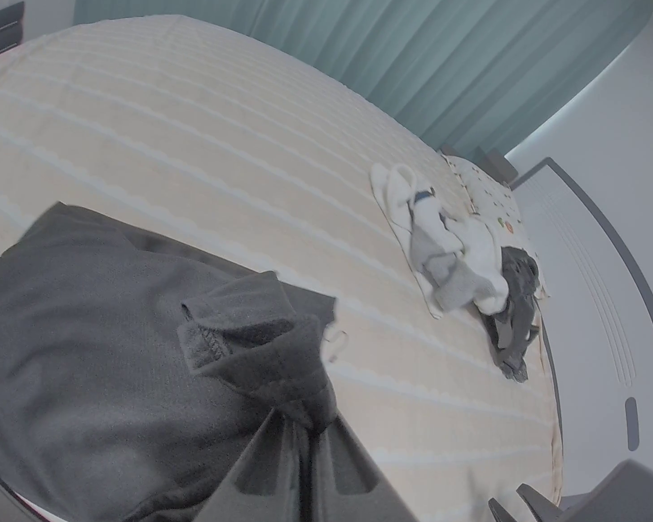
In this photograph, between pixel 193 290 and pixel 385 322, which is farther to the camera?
pixel 385 322

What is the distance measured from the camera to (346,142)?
50.8cm

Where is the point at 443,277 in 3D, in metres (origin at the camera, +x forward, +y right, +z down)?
(0.328, 0.174, 0.021)

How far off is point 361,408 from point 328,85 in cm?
100.2

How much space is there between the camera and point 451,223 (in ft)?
1.341

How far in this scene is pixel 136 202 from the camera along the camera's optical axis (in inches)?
7.19

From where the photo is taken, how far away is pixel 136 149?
21.1 centimetres

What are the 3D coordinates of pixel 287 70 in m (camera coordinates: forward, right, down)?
(0.669, -0.116, -0.656)

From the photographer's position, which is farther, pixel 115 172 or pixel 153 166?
pixel 153 166

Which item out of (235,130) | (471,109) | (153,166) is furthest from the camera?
(471,109)

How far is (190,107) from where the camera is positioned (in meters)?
0.300

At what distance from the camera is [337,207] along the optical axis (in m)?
0.342

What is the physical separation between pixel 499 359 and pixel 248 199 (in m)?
0.517

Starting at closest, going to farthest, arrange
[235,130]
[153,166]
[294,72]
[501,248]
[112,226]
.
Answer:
1. [112,226]
2. [153,166]
3. [235,130]
4. [501,248]
5. [294,72]

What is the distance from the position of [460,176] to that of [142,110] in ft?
3.725

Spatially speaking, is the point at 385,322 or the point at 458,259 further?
the point at 458,259

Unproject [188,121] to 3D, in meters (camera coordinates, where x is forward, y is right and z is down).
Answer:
(0.280, -0.195, -0.210)

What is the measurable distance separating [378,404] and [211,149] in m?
0.365

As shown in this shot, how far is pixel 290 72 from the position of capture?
26.35 inches

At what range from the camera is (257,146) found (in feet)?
1.071

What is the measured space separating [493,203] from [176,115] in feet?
3.220

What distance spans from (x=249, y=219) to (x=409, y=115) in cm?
145.6

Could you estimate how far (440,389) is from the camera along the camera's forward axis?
26.6 cm
